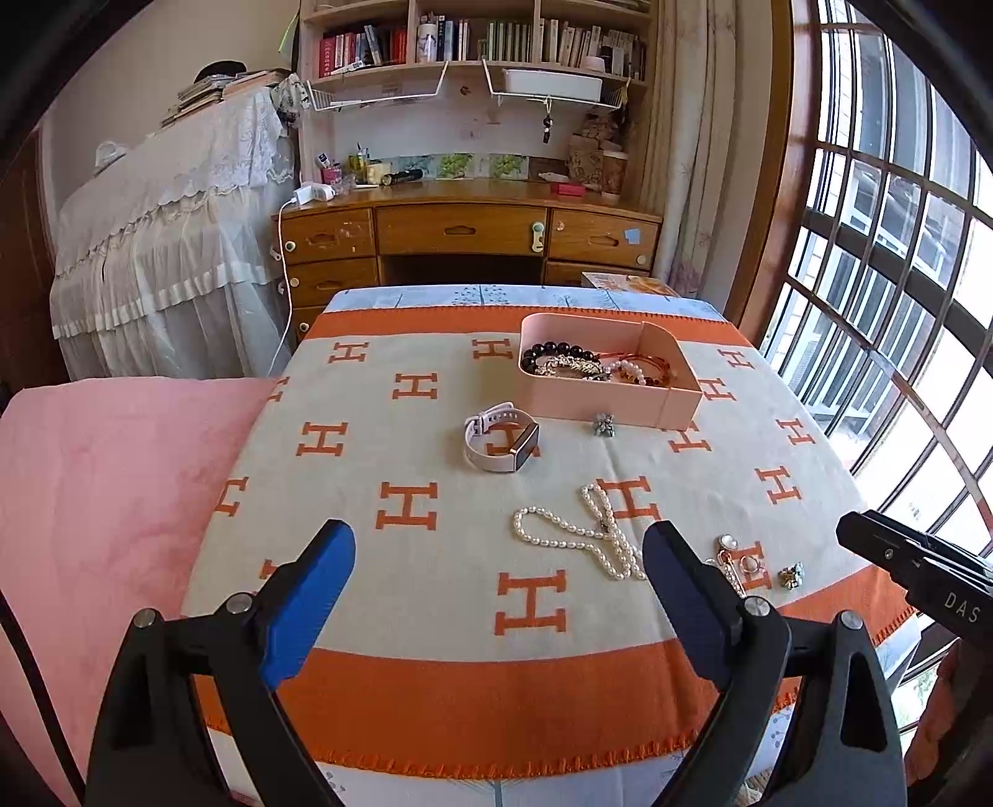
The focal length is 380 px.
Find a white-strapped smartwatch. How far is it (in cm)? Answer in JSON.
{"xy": [504, 464], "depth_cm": 30.2}
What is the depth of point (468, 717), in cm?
17.1
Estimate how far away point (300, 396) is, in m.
0.375
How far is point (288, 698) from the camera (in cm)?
16.4
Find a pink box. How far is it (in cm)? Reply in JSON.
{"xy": [574, 399], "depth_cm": 34.3}
